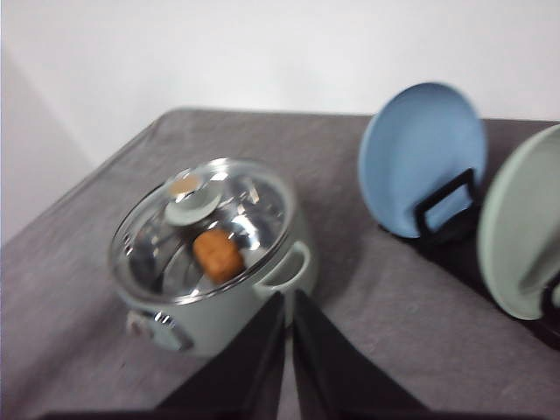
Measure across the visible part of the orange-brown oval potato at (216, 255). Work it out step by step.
Actual size ≈ 5.0 cm
Edge pixels: (201, 265), (235, 245)
Apparent size = √((235 − 201)² + (265 − 245)²) = 39 px
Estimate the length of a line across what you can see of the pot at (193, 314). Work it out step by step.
Actual size ≈ 23.0 cm
Edge pixels: (117, 290), (306, 225)
Apparent size = √((306 − 117)² + (290 − 225)²) = 200 px
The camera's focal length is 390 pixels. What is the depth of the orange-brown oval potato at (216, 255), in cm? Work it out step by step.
Depth = focal length × actual size ÷ apparent size = 390 × 5.0 ÷ 39 = 50.0 cm
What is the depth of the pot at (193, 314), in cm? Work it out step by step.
Depth = focal length × actual size ÷ apparent size = 390 × 23.0 ÷ 200 = 44.9 cm
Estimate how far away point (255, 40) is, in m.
0.838
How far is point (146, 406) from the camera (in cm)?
47.9
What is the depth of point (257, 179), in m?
0.546
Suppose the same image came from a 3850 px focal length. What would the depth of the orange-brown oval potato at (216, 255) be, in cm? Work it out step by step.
Depth = focal length × actual size ÷ apparent size = 3850 × 5.0 ÷ 39 = 493.6 cm
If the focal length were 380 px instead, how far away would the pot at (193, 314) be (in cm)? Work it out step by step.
Depth = focal length × actual size ÷ apparent size = 380 × 23.0 ÷ 200 = 43.7 cm
